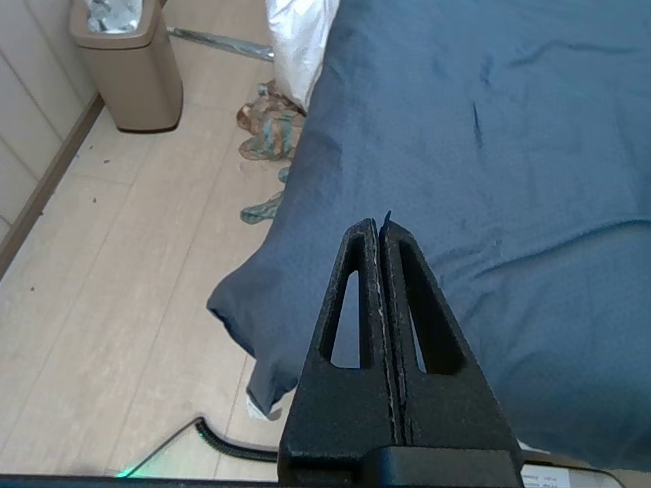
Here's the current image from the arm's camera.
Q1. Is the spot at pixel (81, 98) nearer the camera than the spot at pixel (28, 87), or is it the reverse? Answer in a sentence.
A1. Out of the spot at pixel (81, 98) and the spot at pixel (28, 87), closest to the camera is the spot at pixel (28, 87).

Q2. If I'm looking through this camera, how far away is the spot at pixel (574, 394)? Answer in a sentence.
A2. The estimated depth of the spot at pixel (574, 394) from the camera is 41.0 centimetres.

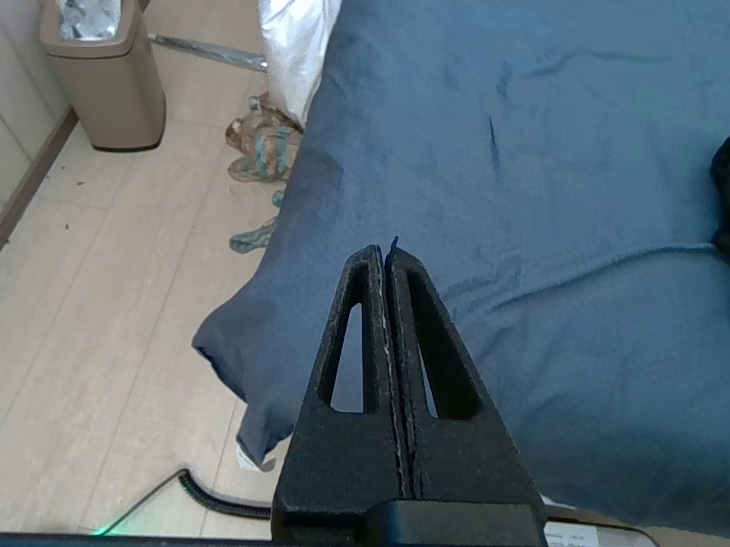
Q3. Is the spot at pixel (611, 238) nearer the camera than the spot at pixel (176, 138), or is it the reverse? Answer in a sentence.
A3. Out of the spot at pixel (611, 238) and the spot at pixel (176, 138), closest to the camera is the spot at pixel (611, 238).

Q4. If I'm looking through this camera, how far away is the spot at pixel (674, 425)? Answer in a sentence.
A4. The estimated depth of the spot at pixel (674, 425) from the camera is 42.7 centimetres.

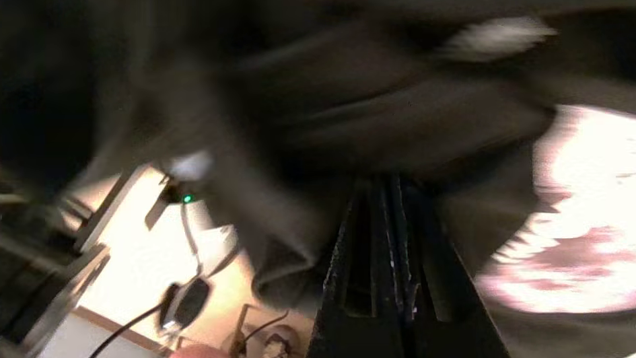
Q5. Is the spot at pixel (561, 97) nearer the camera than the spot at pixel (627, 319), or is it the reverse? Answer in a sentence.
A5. Out of the spot at pixel (561, 97) and the spot at pixel (627, 319), closest to the camera is the spot at pixel (561, 97).

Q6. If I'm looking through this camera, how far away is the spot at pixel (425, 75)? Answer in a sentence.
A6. The estimated depth of the spot at pixel (425, 75) from the camera is 11.7 centimetres.

